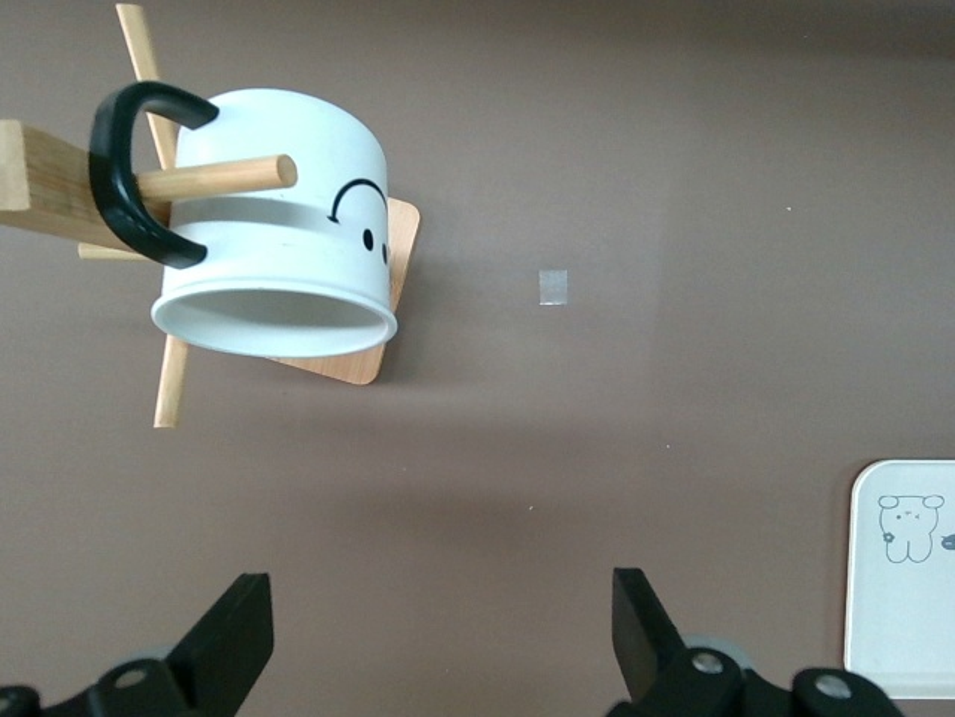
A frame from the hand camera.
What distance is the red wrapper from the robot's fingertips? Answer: I don't see the red wrapper anywhere in the frame.
Give a pixel on the cup, and its distance along the optical axis in inches. Answer: (285, 224), 8.2 in
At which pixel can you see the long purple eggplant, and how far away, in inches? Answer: I'd need a view that shows the long purple eggplant, and this one doesn't.
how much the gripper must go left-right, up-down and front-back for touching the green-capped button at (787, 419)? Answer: No green-capped button in view, so I can't say.
